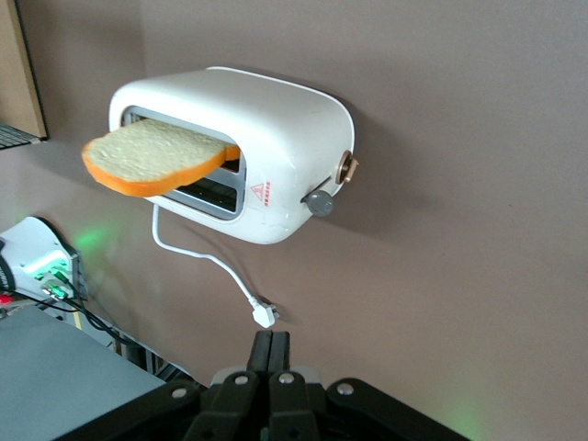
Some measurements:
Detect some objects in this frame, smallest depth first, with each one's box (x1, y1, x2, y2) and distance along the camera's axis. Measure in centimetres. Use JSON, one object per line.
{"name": "white toaster", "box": [109, 67, 357, 244], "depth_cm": 30.0}
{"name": "bread slice", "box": [83, 119, 240, 198], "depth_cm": 30.2}

